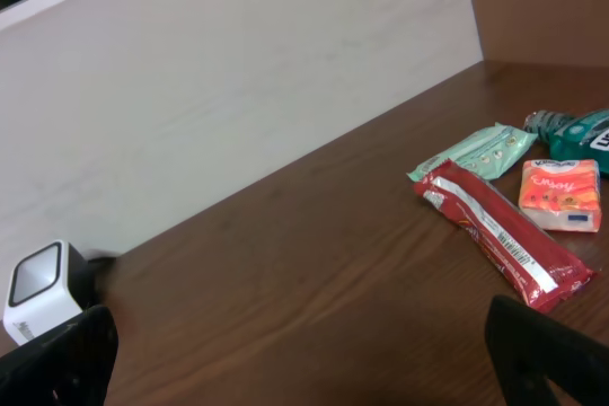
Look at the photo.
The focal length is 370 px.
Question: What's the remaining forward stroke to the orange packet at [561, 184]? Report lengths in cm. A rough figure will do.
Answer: 20 centimeters

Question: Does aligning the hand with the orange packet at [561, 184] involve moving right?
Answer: yes

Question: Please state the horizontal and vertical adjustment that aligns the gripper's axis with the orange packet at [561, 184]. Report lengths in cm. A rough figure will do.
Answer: 21 centimeters right / 4 centimeters down

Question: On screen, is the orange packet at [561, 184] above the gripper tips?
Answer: yes

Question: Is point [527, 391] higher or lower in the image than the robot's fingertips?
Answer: lower

